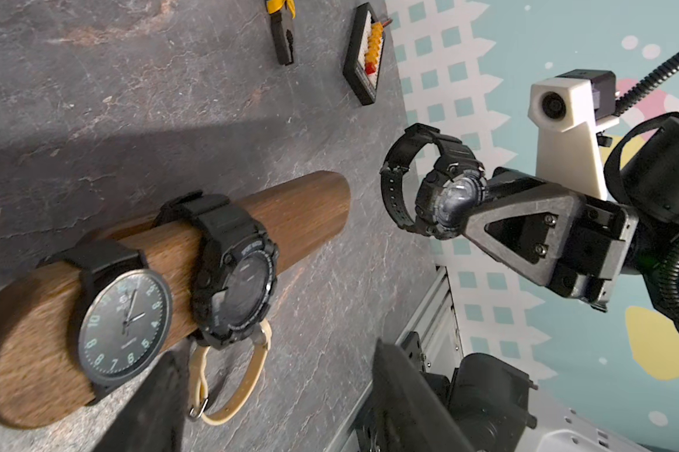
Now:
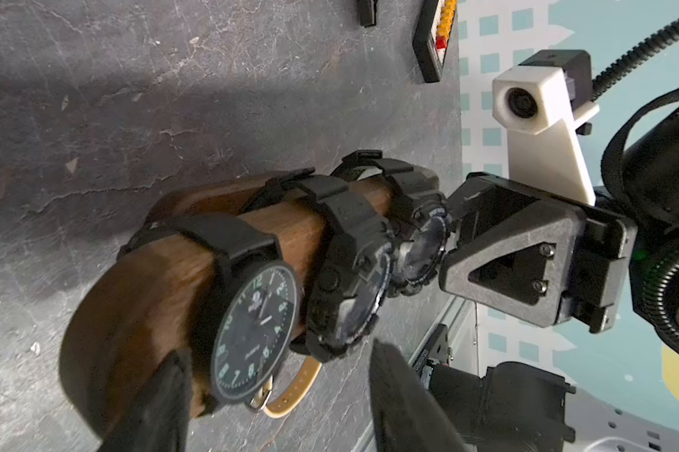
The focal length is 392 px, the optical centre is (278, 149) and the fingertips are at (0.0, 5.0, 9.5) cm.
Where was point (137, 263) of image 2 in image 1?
[16, 285]
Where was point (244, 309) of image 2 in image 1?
[111, 309]
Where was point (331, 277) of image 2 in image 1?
[205, 276]
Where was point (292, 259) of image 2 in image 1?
[167, 267]
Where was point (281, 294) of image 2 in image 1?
[152, 295]
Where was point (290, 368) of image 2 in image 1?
[235, 379]
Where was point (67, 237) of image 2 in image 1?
out of view
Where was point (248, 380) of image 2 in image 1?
[129, 366]
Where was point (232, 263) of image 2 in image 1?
[95, 276]
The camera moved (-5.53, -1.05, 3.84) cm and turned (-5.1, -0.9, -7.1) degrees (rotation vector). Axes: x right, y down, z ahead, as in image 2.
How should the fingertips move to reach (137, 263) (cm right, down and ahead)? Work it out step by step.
Same point in image 1: (16, 285)
Lens distortion: small
With the camera's turn undone = (16, 285) rotated by (5.1, 0.9, 7.1) degrees = (18, 214)
Parallax in x = 18 - 137 = -119 px
Pixels from centre = 18 - 278 = -260 px
Depth = (focal length * move right - pixels from centre * move ahead) / parallax = (392 * (-5.53) - (-260) * 3.84) / (-119) = (-2167.76 - (-998.4)) / (-119) = -1169.36 / (-119) = 9.8 cm
Right of the camera: about -3.5 cm
Down from the camera: about 2.7 cm
Offset = (right, down, depth) - fingertips = (-3.5, 2.7, 9.8) - (0.0, 5.0, 9.5) = (-3.5, -2.3, 0.3) cm
Is that point where the fingertips would close? no
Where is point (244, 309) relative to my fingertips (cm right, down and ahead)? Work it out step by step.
Same point in image 1: (111, 309)
Lens distortion: small
With the camera's turn undone = (111, 309) rotated by (5.1, 0.9, 7.1) degrees = (107, 248)
Parallax in x = 107 - 244 = -137 px
Pixels from centre = 107 - 278 = -171 px
Depth = (focal length * move right - pixels from centre * move ahead) / parallax = (392 * (-5.53) - (-171) * 3.84) / (-137) = (-2167.76 - (-656.64)) / (-137) = -1511.12 / (-137) = 11.0 cm
Right of the camera: about -1.0 cm
Down from the camera: about 4.2 cm
Offset = (right, down, depth) - fingertips = (-1.0, 4.2, 11.0) - (0.0, 5.0, 9.5) = (-1.0, -0.8, 1.5) cm
Is that point where the fingertips would close? no
